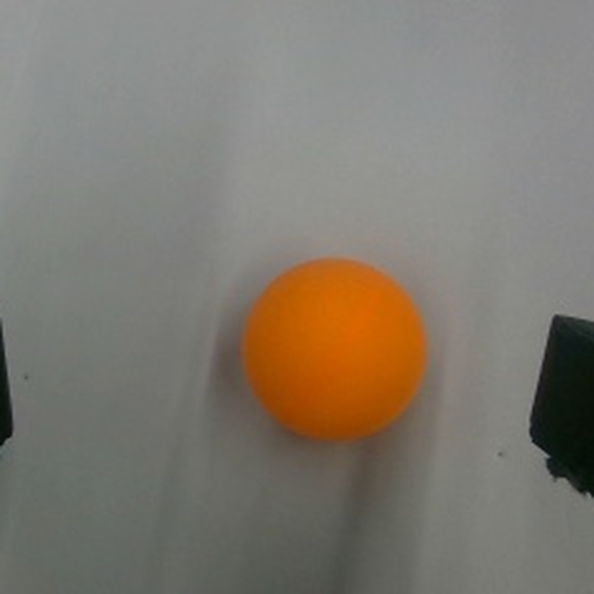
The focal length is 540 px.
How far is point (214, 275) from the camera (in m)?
0.15
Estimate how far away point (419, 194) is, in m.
0.15
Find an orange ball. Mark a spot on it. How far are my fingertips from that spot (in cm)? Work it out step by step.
Where the fingertips would meet: at (268, 332), depth: about 11.4 cm
Orange ball: at (332, 350), depth: about 10.6 cm
Ahead = object depth - fingertip depth = 10.6 - 11.4 = -0.8 cm
Right of the fingertips: about 1.2 cm
Down from the fingertips: about 0.3 cm
Distance = sqrt(ahead^2 + right^2 + down^2) = sqrt((-0.8)^2 + 1.2^2 + 0.3^2) = 1.5 cm
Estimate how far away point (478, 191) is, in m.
0.14
